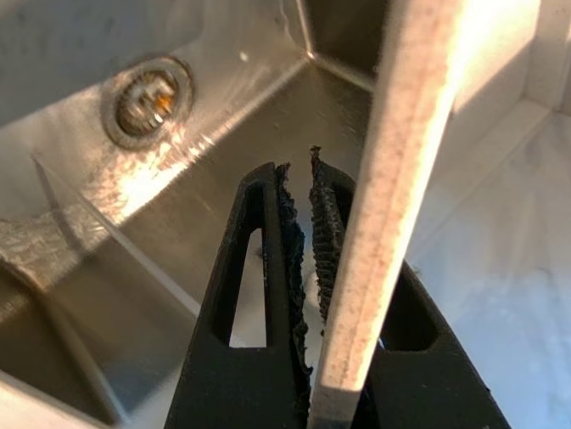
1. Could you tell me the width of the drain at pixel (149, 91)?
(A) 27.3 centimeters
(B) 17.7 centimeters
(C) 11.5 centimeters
C
